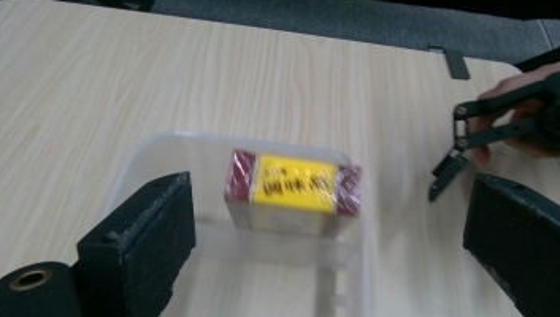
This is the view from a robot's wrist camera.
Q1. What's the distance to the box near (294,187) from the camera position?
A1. Its depth is about 18.7 cm.

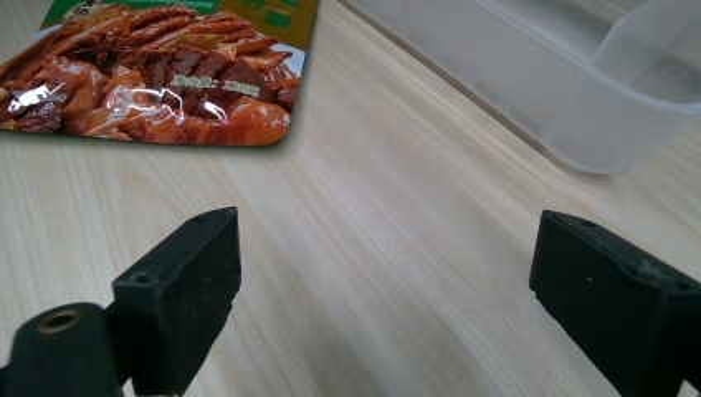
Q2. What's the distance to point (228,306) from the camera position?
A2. Its depth is about 8.4 cm.

